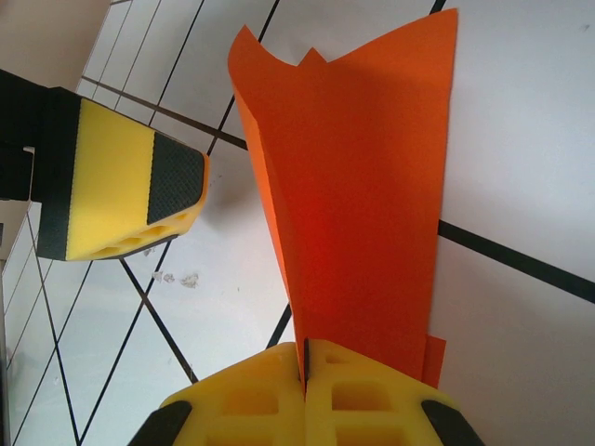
what is distance between the paper plane at (358, 195) and pixel (81, 429)
A rough figure will do.
~23 centimetres
what is distance between pixel (386, 386) and pixel (145, 276)
A rough figure will do.
~18 centimetres
what is distance between pixel (14, 84) and pixel (226, 68)
A rough figure will do.
~11 centimetres
